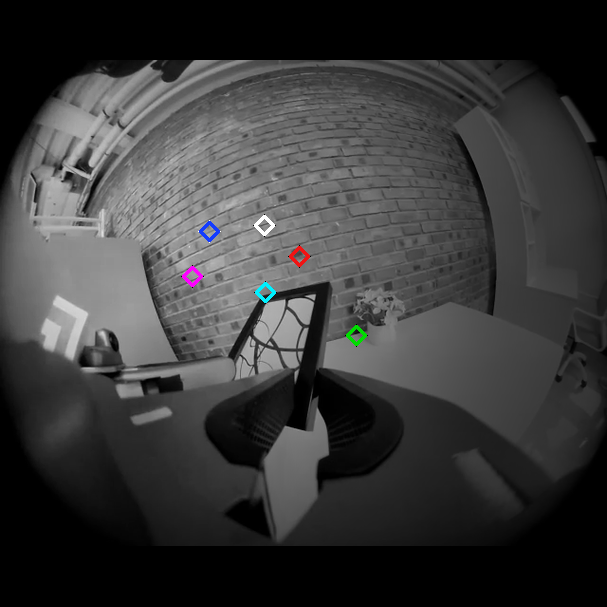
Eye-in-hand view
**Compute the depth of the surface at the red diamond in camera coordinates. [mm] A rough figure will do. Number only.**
554

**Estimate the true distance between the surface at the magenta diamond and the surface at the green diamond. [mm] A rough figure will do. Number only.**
794

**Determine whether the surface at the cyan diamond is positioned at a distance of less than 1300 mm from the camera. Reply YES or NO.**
YES.

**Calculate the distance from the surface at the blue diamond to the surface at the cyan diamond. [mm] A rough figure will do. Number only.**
372

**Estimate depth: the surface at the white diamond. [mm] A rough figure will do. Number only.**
524

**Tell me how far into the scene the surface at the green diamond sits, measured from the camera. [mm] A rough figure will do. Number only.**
591

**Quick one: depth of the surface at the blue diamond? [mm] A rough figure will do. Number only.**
521

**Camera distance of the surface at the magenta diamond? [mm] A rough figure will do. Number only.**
565

